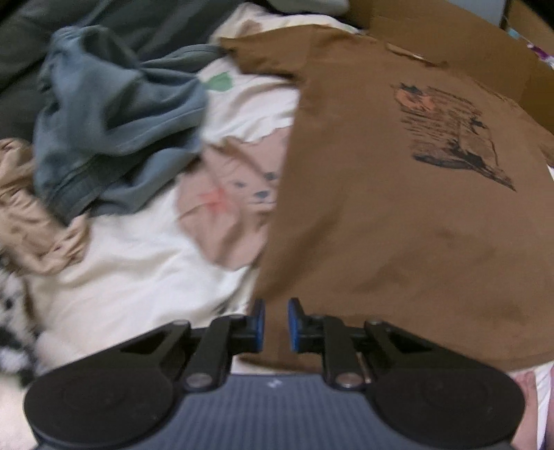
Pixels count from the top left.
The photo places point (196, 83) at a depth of 32.0 cm.
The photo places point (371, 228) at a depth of 23.2 cm.
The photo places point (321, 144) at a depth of 28.2 cm.
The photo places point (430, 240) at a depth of 22.3 cm.
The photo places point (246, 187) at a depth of 25.9 cm.
